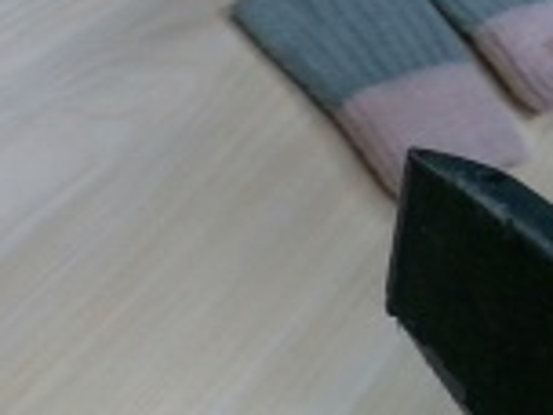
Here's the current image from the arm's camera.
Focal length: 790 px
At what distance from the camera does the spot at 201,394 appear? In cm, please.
It's about 26.3cm away.
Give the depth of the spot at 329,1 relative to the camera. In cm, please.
36.6cm, roughly.
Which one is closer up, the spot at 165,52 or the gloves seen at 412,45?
The spot at 165,52.
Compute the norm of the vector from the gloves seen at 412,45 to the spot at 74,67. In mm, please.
Somewhere around 158mm.
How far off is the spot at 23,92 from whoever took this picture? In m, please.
It's about 0.280m away.
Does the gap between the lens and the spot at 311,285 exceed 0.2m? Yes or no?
Yes.
